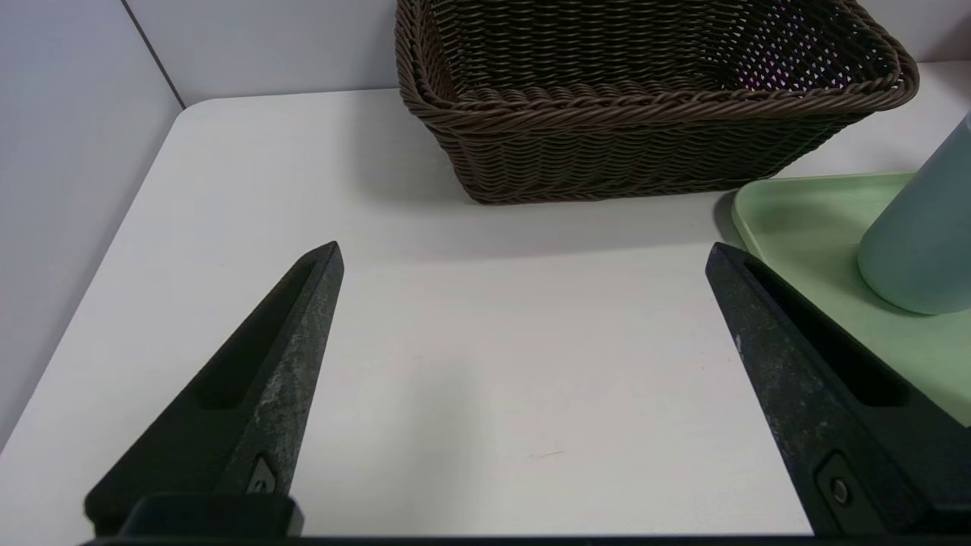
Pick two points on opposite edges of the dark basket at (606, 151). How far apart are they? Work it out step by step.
True size ≈ 27.4 cm
Edge pixels: (403, 102), (908, 102)
Size in the image = 908 − 403 = 505 px
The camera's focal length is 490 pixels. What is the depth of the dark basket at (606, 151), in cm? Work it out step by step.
Depth = focal length × true size ÷ size in the image = 490 × 27.4 ÷ 505 = 26.6 cm
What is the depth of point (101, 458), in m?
0.246
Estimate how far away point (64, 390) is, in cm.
26.8
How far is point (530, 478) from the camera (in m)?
0.237
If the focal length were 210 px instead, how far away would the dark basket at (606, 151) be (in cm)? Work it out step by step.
Depth = focal length × true size ÷ size in the image = 210 × 27.4 ÷ 505 = 11.4 cm
